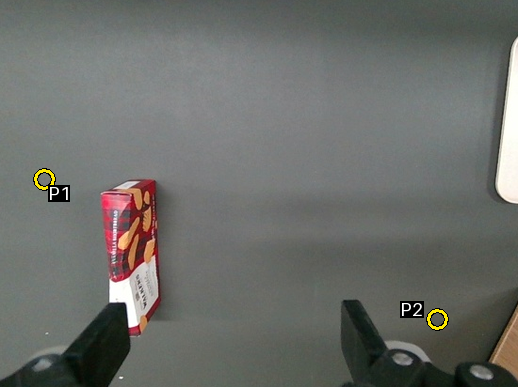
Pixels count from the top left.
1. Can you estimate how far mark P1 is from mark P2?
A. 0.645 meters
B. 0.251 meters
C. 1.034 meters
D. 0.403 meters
A
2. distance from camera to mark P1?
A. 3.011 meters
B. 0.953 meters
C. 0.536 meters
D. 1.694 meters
C
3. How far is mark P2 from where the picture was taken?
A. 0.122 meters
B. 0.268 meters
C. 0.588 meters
C
